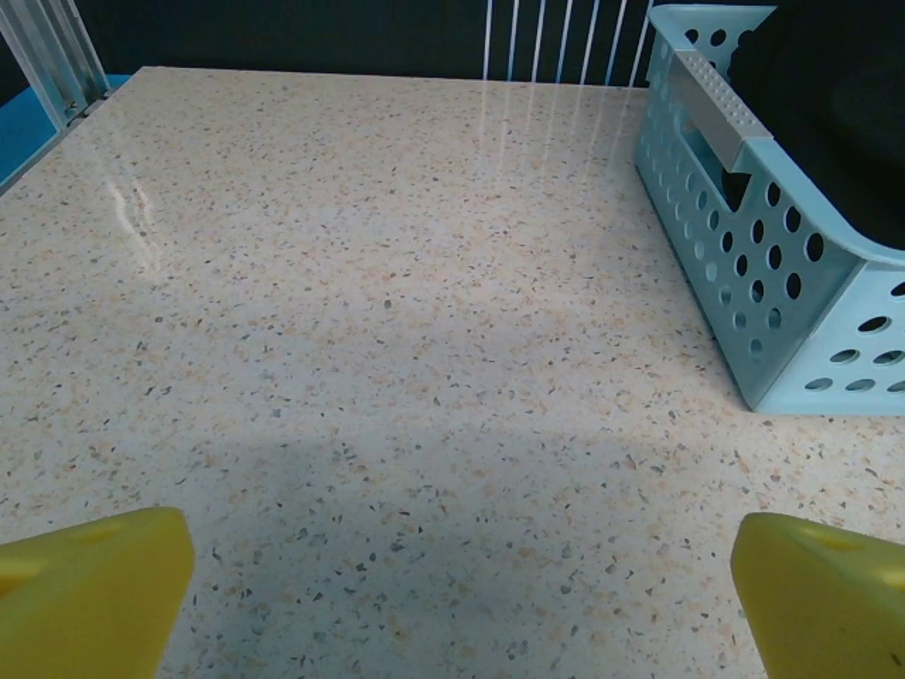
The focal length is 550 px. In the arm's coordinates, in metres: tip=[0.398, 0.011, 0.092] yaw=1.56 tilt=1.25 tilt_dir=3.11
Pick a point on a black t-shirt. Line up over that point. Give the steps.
Black t-shirt: pixel (835, 113)
Going straight down, the gripper lands at: (447, 666)
Gap right in the image ~ 0.131 m
Gap up in the image ~ 0.153 m
Image right, in the arm's axes = (cos(yaw), sin(yaw)) = (cos(1.56), sin(1.56)) = (0.011, 1.000)
Image up, in the arm's axes = (-sin(yaw), cos(yaw)) = (-1.000, 0.011)
Move = gap right * image right + gap up * image up = 0.131 * (0.011, 1.000) + 0.153 * (-1.000, 0.011) = (-0.152, 0.133) m
Target = tip + move = (0.398, 0.011) + (-0.152, 0.133) = (0.246, 0.144) m
Length of the move = sqrt((-0.152)**2 + 0.133**2) = 0.202 m
Lined up already (within 0.02 m)? 0.202 >= 0.02, so no
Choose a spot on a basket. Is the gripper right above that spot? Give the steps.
Basket: pixel (764, 269)
Going straight down, the gripper lands at: (447, 666)
Gap right in the image ~ 0.107 m
Gap up in the image ~ 0.111 m
Image right, in the arm's axes = (cos(yaw), sin(yaw)) = (cos(1.56), sin(1.56)) = (0.011, 1.000)
Image up, in the arm's axes = (-sin(yaw), cos(yaw)) = (-1.000, 0.011)
Move = gap right * image right + gap up * image up = 0.107 * (0.011, 1.000) + 0.111 * (-1.000, 0.011) = (-0.110, 0.108) m
Target = tip + move = (0.398, 0.011) + (-0.110, 0.108) = (0.288, 0.119) m
Length of the move = sqrt((-0.110)**2 + 0.108**2) = 0.154 m
Lined up (within 0.02 m)? 0.154 >= 0.02, so no
